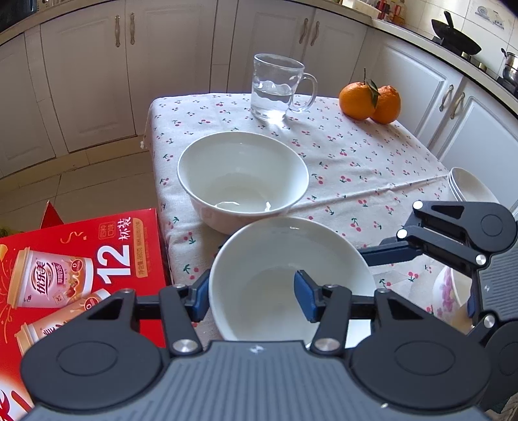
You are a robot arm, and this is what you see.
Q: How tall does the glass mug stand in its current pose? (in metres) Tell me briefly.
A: Its top is 0.097 metres up.
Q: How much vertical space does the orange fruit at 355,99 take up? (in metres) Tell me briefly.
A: I'd say 0.074 metres.
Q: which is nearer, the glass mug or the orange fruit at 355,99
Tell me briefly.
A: It's the glass mug.
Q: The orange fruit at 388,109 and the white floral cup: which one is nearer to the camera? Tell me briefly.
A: The white floral cup is the nearer one.
